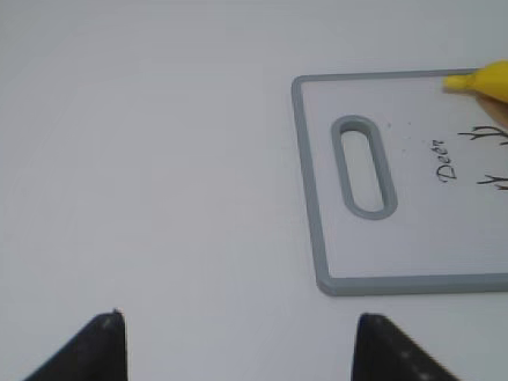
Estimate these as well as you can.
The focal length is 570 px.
- the cutting board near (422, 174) approach depth from the jaw tips: 12.9 inches.
- L/R of the cutting board w.r.t. gripper: Right.
